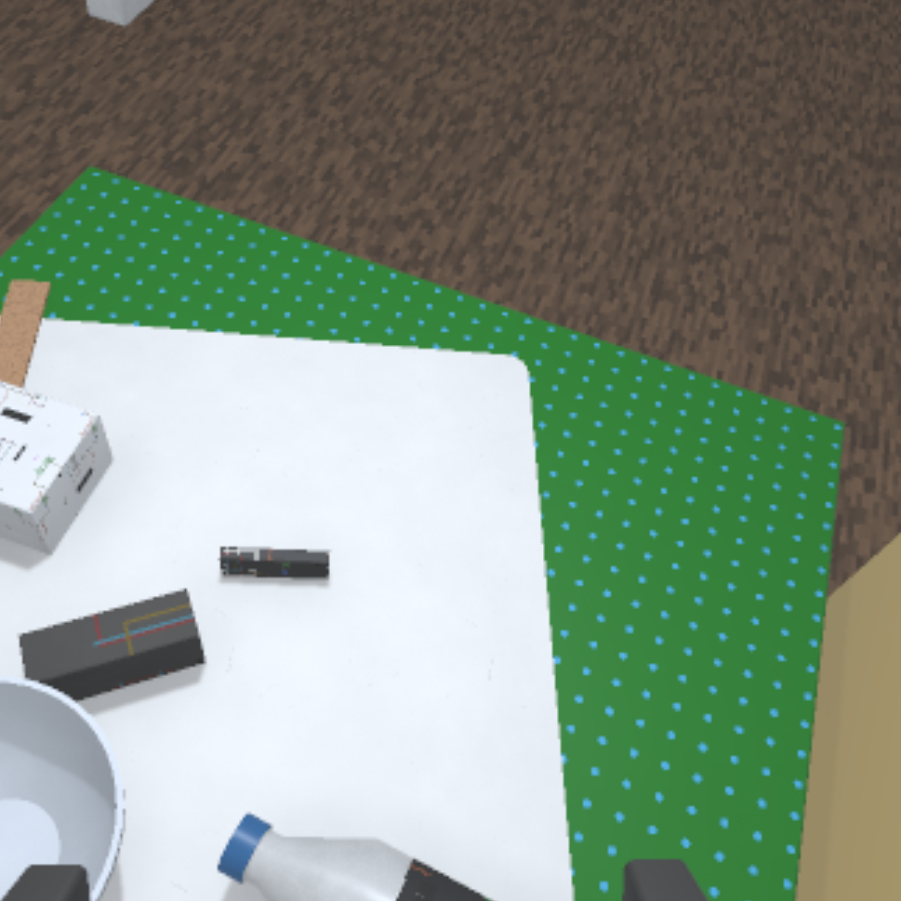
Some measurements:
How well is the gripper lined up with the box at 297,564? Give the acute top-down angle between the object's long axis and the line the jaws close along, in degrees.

0 deg

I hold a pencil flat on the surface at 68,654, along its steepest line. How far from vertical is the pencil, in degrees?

89 deg

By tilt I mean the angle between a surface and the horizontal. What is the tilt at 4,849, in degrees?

0 deg

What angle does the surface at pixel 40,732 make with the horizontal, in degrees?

59 deg

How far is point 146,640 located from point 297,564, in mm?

102 mm

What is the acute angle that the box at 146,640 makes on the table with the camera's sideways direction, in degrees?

22 deg

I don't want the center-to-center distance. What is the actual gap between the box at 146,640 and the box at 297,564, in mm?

33 mm

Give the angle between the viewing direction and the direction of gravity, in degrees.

37 deg

